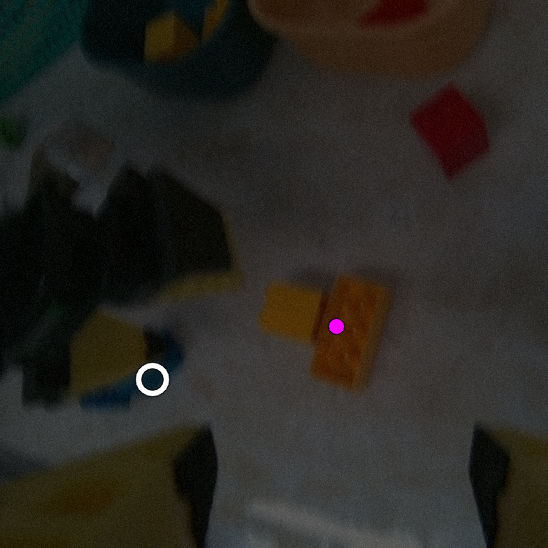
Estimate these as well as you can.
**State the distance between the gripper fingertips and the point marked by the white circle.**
My estimate: 0.272 metres.

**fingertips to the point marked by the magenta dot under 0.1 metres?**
no

